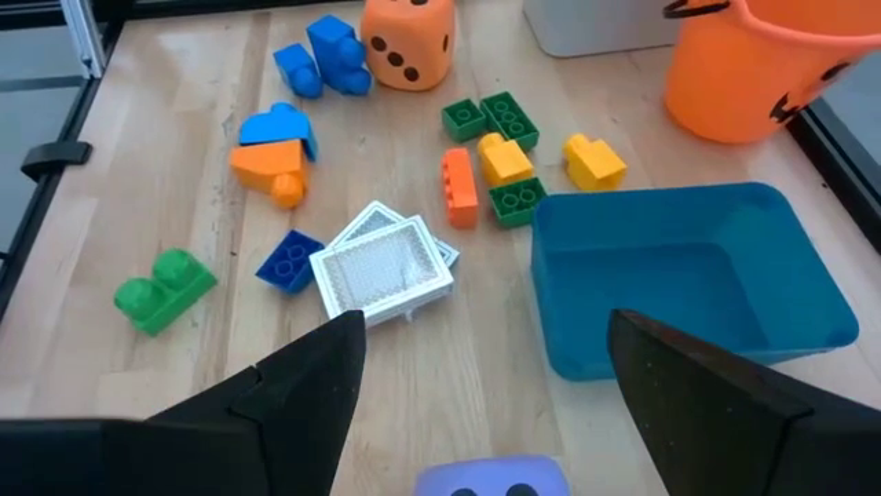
Sideways adjustment for the bucket near (766,50)? Answer: Right 22.8 centimeters
How far should I advance the hand so its fingertips are level with the orange die near (408,26)? Answer: Roughly 37.1 centimeters
Robot self-check: advance 40 centimeters in gripper direction; still short of the bucket near (766,50)? Answer: No
